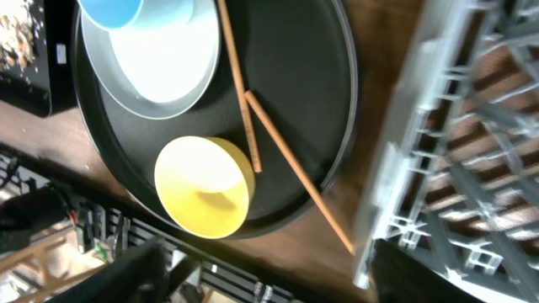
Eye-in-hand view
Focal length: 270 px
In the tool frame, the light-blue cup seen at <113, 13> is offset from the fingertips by 5in to the left, 3in up and 7in forward.
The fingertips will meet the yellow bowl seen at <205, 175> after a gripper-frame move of 3in to the left, 4in down and 9in forward.
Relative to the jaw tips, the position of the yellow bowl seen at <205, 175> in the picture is higher.
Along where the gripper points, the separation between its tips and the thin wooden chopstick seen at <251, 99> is 9in.
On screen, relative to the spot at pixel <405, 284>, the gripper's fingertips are higher.
